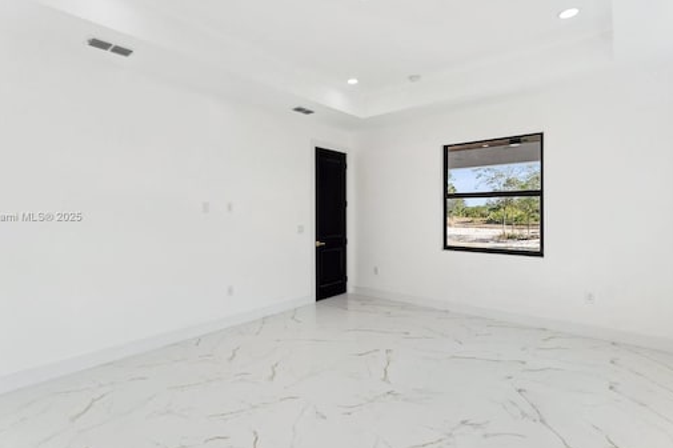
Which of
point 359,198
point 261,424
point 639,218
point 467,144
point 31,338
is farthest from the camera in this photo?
point 359,198

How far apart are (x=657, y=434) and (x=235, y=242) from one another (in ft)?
12.5

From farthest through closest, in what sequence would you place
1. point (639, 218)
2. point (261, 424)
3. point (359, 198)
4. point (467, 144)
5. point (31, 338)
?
point (359, 198), point (467, 144), point (639, 218), point (31, 338), point (261, 424)

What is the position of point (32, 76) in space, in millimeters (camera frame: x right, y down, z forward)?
(-2311, -1122, 2975)

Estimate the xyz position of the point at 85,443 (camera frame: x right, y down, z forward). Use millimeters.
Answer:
(-1390, 1215, 2206)

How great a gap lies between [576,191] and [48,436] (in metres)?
4.70

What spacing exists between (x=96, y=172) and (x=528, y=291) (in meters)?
4.45

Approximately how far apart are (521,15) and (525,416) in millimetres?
2956

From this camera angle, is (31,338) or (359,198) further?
(359,198)

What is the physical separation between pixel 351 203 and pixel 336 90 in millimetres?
1800

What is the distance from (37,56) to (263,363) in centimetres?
299

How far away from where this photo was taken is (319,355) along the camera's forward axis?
3515mm

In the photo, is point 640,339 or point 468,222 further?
point 468,222

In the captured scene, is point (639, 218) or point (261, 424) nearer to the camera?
point (261, 424)

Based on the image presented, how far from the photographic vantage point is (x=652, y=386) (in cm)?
284

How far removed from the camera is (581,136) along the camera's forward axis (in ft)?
12.9

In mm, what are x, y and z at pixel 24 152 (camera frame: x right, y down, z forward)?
(-2342, -537, 2948)

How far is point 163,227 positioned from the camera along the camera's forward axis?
3.80 metres

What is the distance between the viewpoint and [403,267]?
5.45m

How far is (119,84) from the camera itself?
3.44 metres

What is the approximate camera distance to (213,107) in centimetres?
419

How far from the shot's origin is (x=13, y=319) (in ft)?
9.54

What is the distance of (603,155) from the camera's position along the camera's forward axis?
12.5 ft
